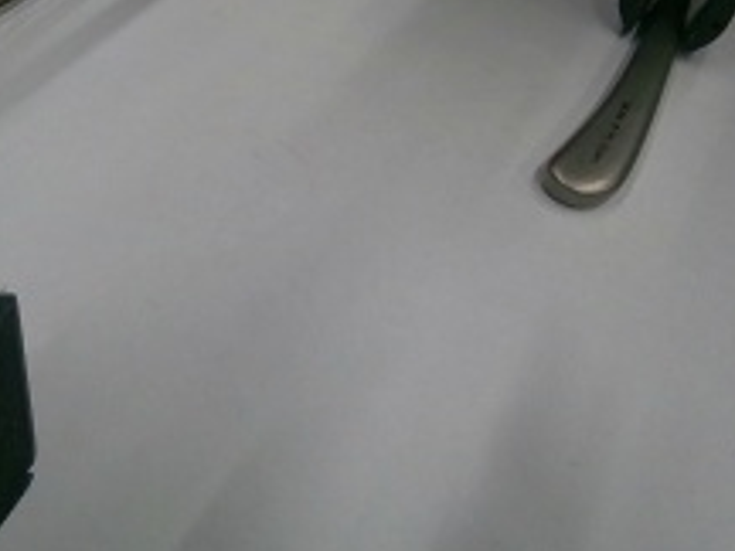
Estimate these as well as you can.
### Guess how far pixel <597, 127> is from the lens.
~20.1 centimetres

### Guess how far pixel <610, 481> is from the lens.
~14.4 centimetres

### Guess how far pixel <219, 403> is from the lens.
~14.3 centimetres

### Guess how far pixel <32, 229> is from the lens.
~16.1 centimetres

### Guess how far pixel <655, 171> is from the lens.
~20.0 centimetres

